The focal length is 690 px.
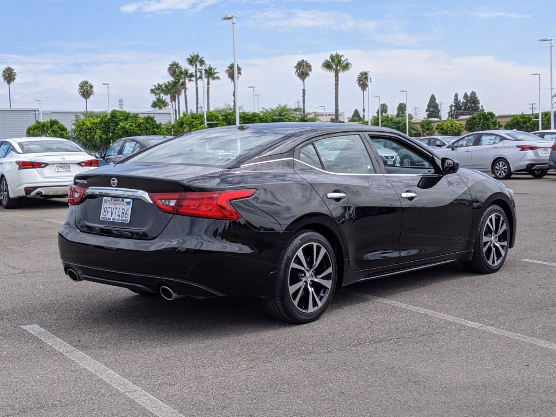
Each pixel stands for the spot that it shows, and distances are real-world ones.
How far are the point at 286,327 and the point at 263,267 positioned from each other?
0.57 m

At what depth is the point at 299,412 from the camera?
3.46m

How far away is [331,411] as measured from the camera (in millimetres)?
3471

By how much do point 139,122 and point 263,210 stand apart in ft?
158

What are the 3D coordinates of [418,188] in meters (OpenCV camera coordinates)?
(1.23, -0.17, 6.05)

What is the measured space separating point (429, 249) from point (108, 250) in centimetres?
285

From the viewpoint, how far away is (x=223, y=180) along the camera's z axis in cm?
472

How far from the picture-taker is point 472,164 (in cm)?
2209

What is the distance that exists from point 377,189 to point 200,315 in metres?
1.74

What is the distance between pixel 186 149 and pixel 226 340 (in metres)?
1.66

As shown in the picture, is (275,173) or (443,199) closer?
(275,173)

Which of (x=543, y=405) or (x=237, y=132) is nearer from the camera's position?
(x=543, y=405)

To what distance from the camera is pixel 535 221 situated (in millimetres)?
10773

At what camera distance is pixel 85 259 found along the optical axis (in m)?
4.99

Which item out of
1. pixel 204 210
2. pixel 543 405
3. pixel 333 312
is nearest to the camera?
pixel 543 405

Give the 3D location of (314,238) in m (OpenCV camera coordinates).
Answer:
(0.26, 0.22, 5.05)

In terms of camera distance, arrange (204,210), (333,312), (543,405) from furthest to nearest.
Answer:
(333,312), (204,210), (543,405)

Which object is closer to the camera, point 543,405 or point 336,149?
point 543,405

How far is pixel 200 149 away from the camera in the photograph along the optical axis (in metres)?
5.46

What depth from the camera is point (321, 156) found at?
546 centimetres

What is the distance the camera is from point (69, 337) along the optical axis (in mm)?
4809

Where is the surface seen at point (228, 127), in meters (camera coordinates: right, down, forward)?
(-0.43, -0.70, 5.98)

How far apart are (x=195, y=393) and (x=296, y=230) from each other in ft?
5.20
